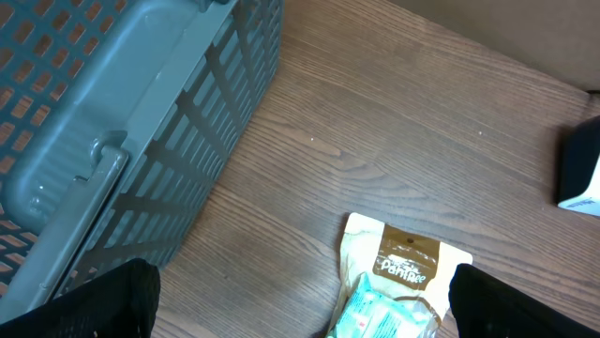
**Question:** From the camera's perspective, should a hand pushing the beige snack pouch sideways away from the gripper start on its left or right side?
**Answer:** left

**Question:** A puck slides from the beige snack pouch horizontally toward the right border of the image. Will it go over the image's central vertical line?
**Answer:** no

